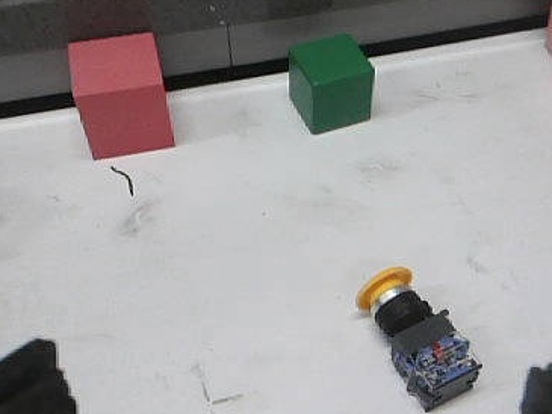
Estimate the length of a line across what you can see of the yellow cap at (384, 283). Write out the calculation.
True size: about 3.6 cm
Edge pixels: (356, 301), (409, 269)
Apparent size = sqrt((409 - 356)^2 + (301 - 269)^2) = 62 px
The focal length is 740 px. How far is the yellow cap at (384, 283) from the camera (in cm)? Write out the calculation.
Depth = focal length * true size / apparent size = 740 * 3.6 / 62 = 43.0 cm
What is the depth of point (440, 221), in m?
0.501
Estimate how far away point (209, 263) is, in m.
0.477
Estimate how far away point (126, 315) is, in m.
0.451
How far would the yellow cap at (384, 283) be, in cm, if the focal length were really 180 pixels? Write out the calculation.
Depth = focal length * true size / apparent size = 180 * 3.6 / 62 = 10.5 cm
